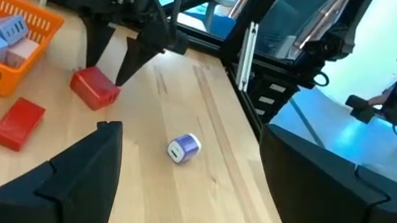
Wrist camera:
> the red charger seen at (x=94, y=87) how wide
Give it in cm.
6.6
